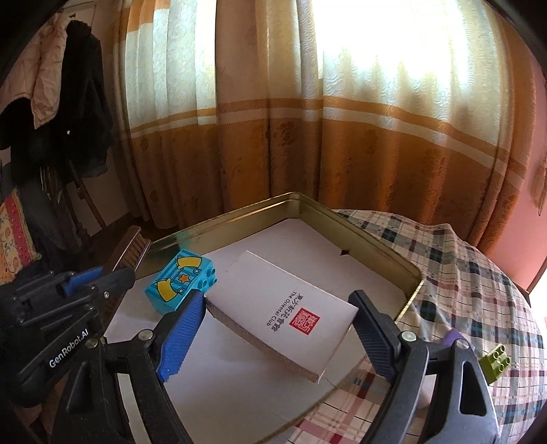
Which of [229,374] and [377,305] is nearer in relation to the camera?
[229,374]

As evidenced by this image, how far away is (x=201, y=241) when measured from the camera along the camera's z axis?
22.7 centimetres

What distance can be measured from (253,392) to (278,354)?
0.076 metres

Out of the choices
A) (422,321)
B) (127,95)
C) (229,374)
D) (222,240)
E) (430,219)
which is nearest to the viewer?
(229,374)

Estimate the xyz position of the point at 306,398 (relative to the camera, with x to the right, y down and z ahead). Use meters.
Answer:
(0.022, 0.121, 0.120)

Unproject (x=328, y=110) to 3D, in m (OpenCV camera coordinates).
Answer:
(0.138, -0.331, 0.473)

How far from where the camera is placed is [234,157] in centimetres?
60.8

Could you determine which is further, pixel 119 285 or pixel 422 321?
pixel 422 321

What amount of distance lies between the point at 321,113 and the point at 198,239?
484mm

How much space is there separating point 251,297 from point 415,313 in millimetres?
183

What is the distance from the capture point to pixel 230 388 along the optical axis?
0.414 feet

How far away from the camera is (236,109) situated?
0.526 m

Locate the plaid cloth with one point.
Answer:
[472,273]

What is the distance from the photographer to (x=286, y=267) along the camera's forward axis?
0.229 metres

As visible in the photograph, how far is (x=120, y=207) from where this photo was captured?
1.395 meters

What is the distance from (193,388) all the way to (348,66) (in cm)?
67.8

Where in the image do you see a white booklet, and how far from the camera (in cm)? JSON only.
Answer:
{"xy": [274, 301], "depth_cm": 10.4}

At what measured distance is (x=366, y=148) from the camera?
1.652 ft

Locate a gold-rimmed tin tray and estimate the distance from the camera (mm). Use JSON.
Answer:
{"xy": [385, 249], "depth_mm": 195}

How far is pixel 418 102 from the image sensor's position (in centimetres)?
37.1
